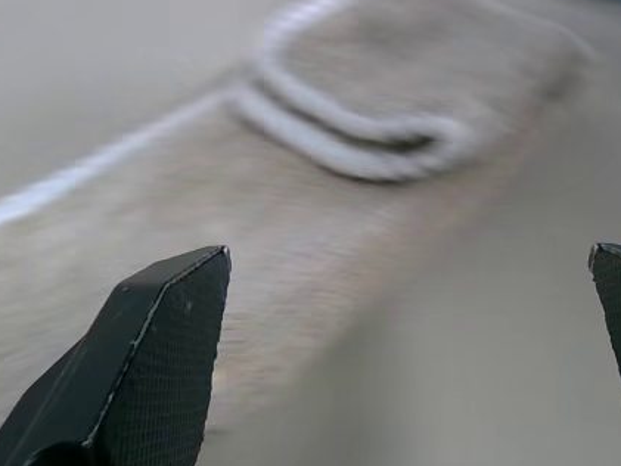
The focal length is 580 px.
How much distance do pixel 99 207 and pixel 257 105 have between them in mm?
75

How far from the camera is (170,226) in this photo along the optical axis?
0.660 feet

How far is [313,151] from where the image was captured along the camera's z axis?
0.222m

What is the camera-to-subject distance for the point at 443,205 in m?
0.211

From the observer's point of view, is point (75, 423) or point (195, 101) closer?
point (75, 423)

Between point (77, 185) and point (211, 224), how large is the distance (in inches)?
2.07

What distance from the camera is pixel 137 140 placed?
0.761ft

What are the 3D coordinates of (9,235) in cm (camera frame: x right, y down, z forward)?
(-9.7, 0.1, 19.6)

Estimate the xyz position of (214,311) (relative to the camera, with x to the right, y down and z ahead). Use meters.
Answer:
(-0.016, 0.013, 0.101)

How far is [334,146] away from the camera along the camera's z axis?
222mm

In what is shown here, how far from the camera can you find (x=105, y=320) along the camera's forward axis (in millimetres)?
73

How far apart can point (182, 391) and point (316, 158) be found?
150 mm

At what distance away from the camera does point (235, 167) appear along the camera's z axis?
222 millimetres

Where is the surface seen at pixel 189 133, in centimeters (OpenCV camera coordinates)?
(-4.8, -4.0, 23.5)

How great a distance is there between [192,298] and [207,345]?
0.011 meters

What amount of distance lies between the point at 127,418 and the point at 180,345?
17mm

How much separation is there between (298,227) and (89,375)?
0.140 metres

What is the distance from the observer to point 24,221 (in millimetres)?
200

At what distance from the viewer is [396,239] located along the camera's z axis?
7.87 inches
